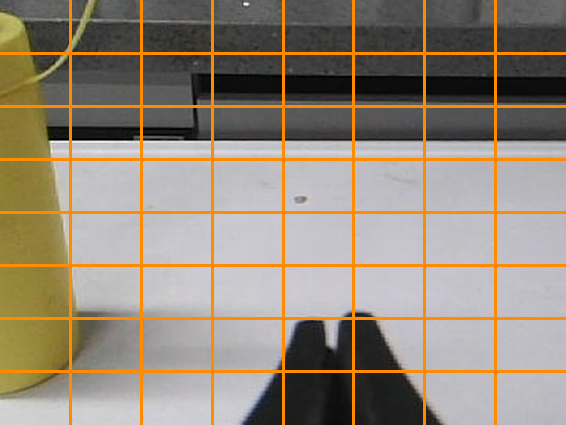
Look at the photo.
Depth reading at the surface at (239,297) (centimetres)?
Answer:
43.8 cm.
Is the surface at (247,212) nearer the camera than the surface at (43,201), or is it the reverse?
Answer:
The surface at (43,201).
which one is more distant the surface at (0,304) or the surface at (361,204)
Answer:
The surface at (361,204).
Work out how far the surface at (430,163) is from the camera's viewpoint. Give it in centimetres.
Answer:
57.2 cm.
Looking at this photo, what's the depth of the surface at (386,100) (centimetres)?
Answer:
60.0 cm.
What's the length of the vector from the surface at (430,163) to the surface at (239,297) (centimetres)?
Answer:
20.7 cm.
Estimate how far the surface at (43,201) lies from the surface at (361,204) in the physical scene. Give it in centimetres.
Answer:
24.0 cm.
